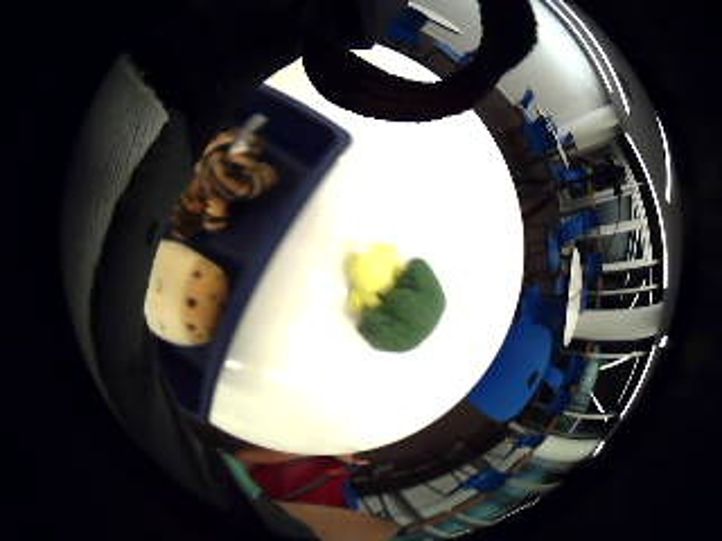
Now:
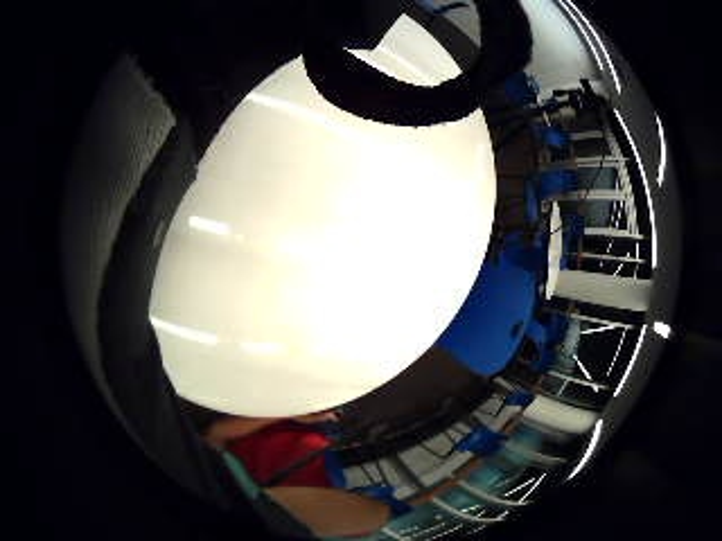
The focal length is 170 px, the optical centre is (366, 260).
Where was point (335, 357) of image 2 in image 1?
[389, 410]
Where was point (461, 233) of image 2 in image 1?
[492, 308]
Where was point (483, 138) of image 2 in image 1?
[515, 214]
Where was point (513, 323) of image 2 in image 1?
[531, 370]
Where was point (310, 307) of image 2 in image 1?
[379, 377]
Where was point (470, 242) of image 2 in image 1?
[498, 314]
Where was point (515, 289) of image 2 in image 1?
[533, 343]
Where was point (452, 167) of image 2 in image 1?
[489, 254]
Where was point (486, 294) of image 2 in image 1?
[507, 348]
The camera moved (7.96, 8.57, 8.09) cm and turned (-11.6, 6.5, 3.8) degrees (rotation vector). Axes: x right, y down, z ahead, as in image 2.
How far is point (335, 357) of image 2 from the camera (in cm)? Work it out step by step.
Same point in image 1: (389, 410)
Lens distortion: too large to triangulate
Estimated depth ≈ 24.7 cm
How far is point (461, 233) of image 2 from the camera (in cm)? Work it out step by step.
Same point in image 1: (492, 308)
Lens distortion: too large to triangulate
Estimated depth ≈ 34.6 cm
